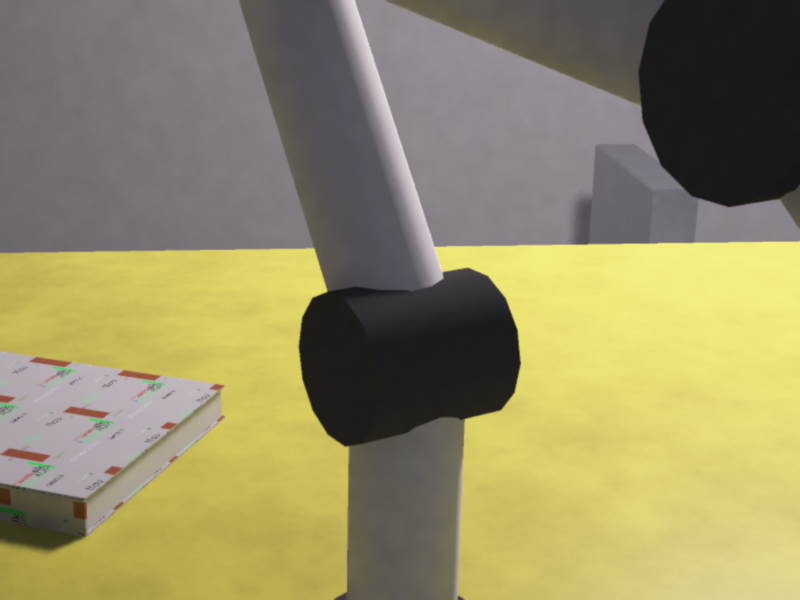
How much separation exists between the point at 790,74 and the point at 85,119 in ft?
9.95

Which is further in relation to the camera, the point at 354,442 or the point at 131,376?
the point at 131,376

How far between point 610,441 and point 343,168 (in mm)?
364

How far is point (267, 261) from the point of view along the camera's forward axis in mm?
1154

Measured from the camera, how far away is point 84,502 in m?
0.69

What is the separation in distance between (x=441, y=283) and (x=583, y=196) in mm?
2671

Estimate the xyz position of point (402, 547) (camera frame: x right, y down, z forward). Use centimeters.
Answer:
(0.1, 9.4, 52.1)

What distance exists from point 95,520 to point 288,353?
0.876ft

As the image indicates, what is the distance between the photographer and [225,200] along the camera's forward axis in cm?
323.5

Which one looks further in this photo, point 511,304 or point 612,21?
point 511,304

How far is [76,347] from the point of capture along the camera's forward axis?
950 millimetres

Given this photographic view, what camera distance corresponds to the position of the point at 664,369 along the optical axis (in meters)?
0.94

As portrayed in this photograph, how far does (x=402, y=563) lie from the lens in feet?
1.72

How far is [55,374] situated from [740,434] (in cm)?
41.8

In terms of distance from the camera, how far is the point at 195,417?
2.638ft

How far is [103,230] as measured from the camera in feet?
10.80

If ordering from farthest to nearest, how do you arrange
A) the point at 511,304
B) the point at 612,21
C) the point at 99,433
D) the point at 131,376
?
the point at 511,304 → the point at 131,376 → the point at 99,433 → the point at 612,21

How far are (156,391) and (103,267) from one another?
0.33 m

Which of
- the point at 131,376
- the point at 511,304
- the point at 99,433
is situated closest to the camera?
the point at 99,433

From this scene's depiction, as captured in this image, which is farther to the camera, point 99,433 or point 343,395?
point 99,433

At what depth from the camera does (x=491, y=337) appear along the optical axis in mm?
506

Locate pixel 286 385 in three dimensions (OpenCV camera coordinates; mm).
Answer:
(-73, 55, 892)

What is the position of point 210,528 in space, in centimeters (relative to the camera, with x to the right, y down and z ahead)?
(-9.7, 11.7, 70.5)
